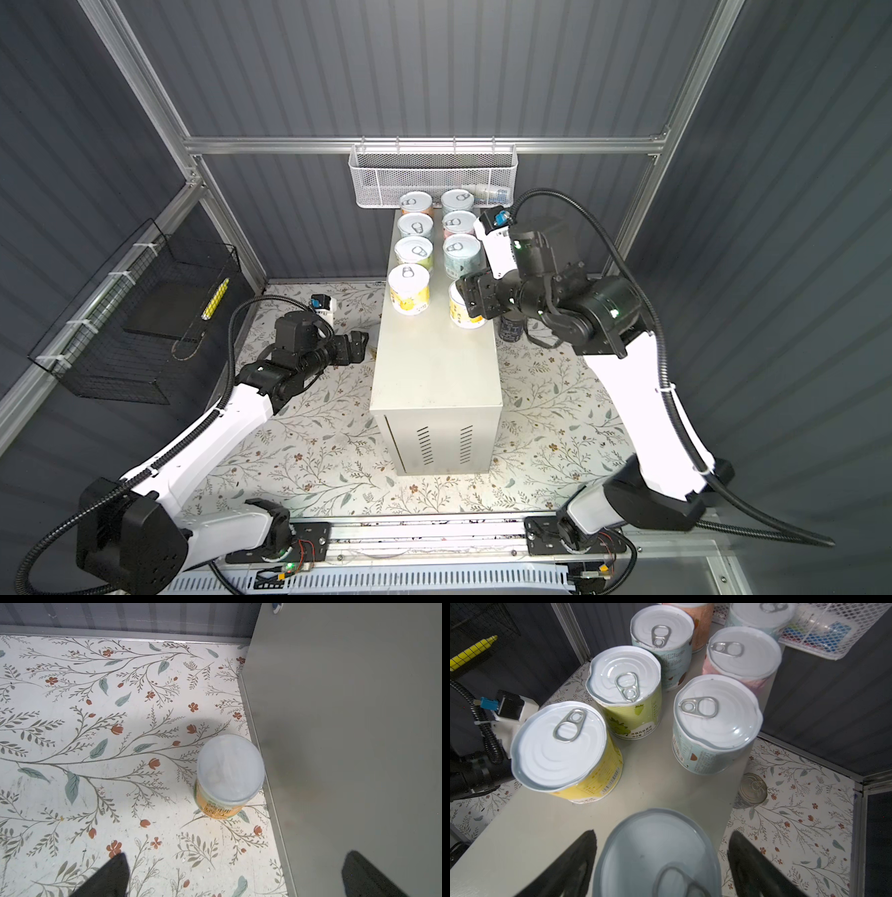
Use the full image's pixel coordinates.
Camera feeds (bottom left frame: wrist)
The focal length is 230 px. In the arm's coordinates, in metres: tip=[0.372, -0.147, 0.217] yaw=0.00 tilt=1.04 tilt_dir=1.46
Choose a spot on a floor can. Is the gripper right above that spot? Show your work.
Floor can: pixel (229, 771)
Going straight down, the gripper lands at: (199, 881)
Error right in the picture: about 0.018 m
Error up in the picture: about 0.093 m
Picture right, in the arm's axes = (cos(yaw), sin(yaw)) = (cos(0.00), sin(0.00)) = (1.000, 0.000)
Picture up, in the arm's axes = (-sin(yaw), cos(yaw)) = (0.000, 1.000)
Move = error right * picture right + error up * picture up = 0.018 * (1.000, 0.000) + 0.093 * (0.000, 1.000) = (0.018, 0.093) m
Target = tip + move = (0.372, -0.147) + (0.018, 0.093) = (0.390, -0.054) m
Length of the move = sqrt(0.018^2 + 0.093^2) = 0.095 m
Lined up (within 0.02 m)? 0.095 >= 0.02, so no
